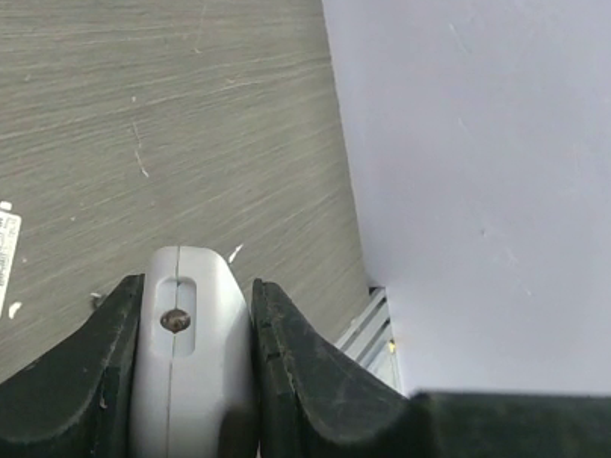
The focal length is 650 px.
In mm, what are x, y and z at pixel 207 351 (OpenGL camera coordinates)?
(-16, -20, -105)

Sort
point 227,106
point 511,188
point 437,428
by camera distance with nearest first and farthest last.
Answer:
1. point 437,428
2. point 227,106
3. point 511,188

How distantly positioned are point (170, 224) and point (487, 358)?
49.8 centimetres

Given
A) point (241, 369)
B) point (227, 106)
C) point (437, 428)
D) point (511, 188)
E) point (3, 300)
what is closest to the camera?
point (437, 428)

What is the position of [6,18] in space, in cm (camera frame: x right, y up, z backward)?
(-16.5, 11.7, -33.8)

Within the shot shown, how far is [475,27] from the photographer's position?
28.29 inches

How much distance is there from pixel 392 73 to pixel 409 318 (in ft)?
0.981

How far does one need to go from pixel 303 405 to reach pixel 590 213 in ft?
2.375

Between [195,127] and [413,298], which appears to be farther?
[413,298]

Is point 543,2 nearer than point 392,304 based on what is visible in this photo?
Yes

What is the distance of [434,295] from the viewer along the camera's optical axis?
2.687 feet

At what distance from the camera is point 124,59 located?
0.427 meters

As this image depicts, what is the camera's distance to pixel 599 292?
2.482 feet

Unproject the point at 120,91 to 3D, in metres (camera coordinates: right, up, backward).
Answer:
(-0.124, 0.092, -0.422)

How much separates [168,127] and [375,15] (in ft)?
1.205

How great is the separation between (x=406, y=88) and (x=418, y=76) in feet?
0.060

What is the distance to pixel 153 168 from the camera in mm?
451

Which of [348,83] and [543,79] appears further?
[348,83]

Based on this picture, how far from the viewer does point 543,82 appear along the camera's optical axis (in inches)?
28.09

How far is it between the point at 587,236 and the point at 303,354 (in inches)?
28.03

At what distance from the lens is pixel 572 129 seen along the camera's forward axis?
0.718m

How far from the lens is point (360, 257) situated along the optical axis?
0.804m

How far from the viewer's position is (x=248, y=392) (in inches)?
4.16
